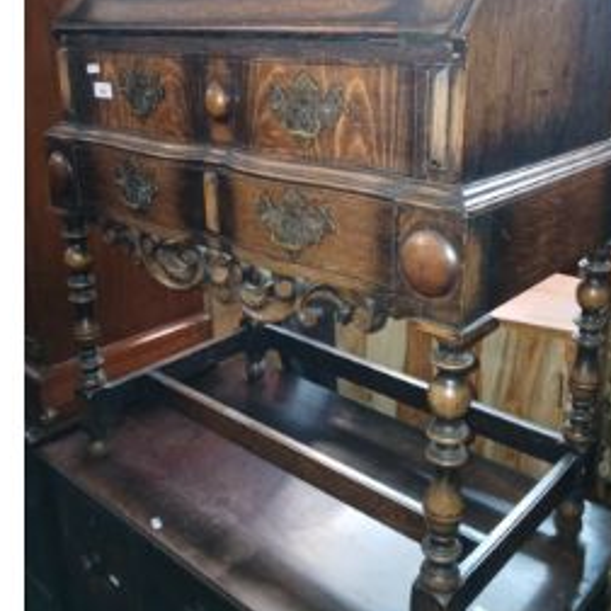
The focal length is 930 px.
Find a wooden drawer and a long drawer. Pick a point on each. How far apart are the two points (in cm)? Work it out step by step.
Wooden drawer: pixel (255, 105), depth ≈ 140.2 cm
Long drawer: pixel (248, 214), depth ≈ 144.8 cm
Offset in the image plane ≈ 16.4 cm
Depth offset = 144.8 − 140.2 = 4.6 cm
Distance = √(offset in the image plane² + depth offset²) = √(16.4² + 4.6²) = 17.0 cm
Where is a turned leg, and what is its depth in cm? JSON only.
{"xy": [442, 510], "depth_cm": 133.7}
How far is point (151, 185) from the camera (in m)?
1.596
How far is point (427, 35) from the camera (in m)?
1.174
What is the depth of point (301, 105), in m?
1.340
